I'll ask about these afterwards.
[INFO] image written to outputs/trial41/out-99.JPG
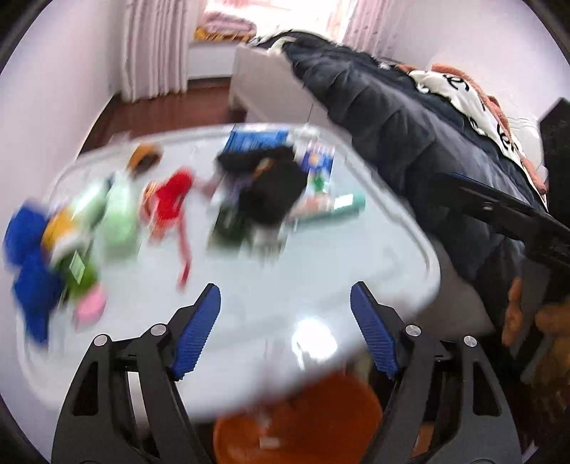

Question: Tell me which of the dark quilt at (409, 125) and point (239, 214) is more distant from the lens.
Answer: the dark quilt at (409, 125)

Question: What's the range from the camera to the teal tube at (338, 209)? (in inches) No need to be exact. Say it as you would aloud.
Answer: twelve inches

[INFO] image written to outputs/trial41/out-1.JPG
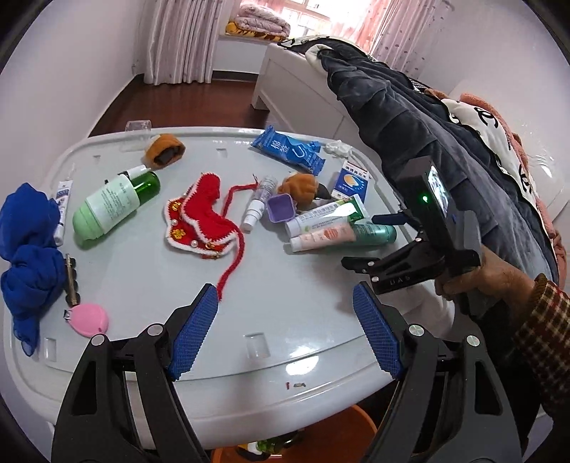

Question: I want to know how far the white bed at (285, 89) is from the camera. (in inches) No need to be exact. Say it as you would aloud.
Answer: thirty-five inches

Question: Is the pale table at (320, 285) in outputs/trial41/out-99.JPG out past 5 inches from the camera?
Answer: yep

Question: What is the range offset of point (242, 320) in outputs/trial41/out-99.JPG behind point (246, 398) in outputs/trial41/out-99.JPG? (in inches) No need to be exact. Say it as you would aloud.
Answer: two inches

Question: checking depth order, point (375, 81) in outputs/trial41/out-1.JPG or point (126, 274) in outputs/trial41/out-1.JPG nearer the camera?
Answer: point (126, 274) in outputs/trial41/out-1.JPG

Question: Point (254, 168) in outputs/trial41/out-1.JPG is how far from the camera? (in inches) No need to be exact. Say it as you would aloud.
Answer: thirteen inches

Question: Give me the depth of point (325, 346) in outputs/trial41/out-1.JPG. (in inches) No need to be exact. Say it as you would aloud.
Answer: eight inches

